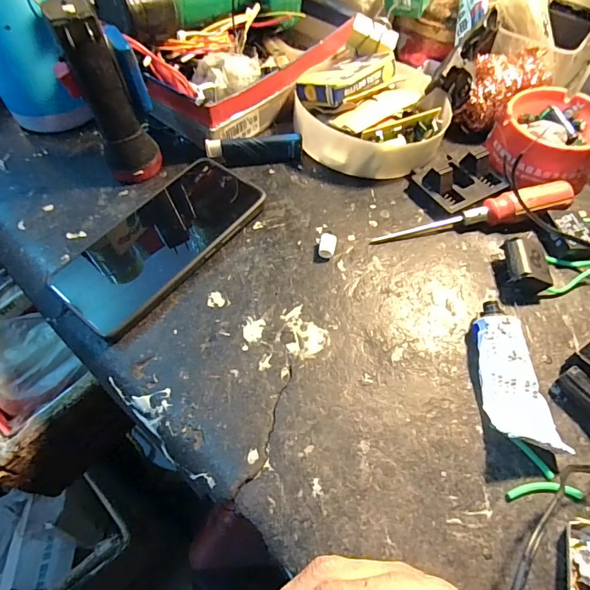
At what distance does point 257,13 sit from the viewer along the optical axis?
0.38m

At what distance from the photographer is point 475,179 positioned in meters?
0.34

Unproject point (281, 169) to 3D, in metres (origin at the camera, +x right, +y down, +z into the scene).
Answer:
(-0.012, -0.110, 0.359)

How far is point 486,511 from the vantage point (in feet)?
0.72

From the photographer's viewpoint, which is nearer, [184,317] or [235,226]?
[184,317]

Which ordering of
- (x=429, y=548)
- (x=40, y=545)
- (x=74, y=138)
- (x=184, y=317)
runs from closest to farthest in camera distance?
(x=429, y=548) → (x=184, y=317) → (x=74, y=138) → (x=40, y=545)

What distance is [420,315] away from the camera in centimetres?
27.9

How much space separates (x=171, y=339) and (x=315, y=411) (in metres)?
0.11

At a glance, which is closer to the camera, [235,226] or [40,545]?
[235,226]

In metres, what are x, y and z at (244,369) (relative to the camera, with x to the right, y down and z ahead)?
(-0.032, 0.047, 0.260)

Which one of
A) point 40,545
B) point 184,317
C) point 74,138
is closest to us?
point 184,317

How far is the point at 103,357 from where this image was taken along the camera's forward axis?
0.899ft

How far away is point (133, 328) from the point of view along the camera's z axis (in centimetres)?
27.9

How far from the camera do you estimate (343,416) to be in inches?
9.61

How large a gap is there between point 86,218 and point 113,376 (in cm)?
14.4

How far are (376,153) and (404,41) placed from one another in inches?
7.40

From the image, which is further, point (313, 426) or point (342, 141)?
point (342, 141)

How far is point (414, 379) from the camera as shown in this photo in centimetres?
25.6

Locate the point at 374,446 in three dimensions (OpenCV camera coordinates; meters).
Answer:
(0.046, 0.087, 0.236)

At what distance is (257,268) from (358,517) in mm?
172

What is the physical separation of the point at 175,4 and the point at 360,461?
36.5 centimetres

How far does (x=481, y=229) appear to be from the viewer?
317 mm

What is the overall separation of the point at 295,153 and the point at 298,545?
290mm
